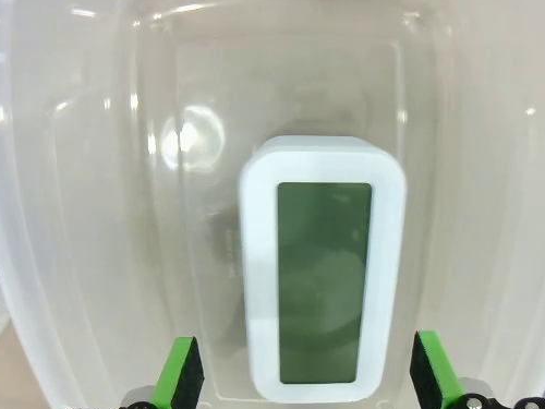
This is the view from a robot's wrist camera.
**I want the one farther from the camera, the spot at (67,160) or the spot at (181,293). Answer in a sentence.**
The more distant is the spot at (181,293).

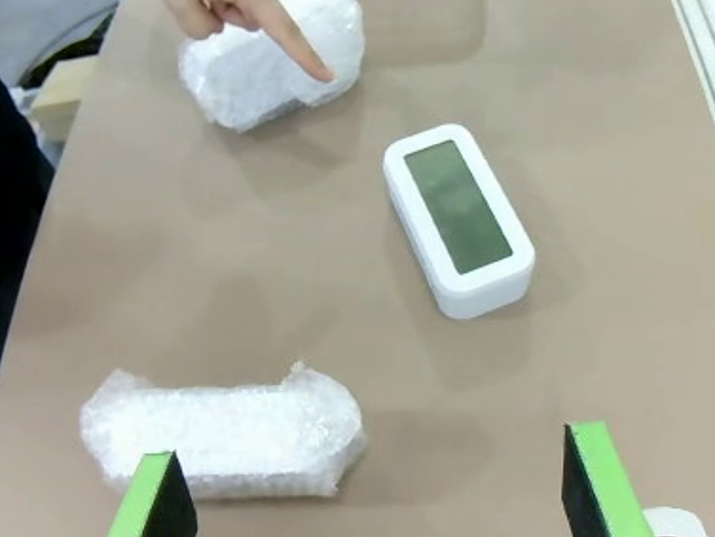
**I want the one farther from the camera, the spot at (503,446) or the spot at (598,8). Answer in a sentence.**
The more distant is the spot at (598,8).

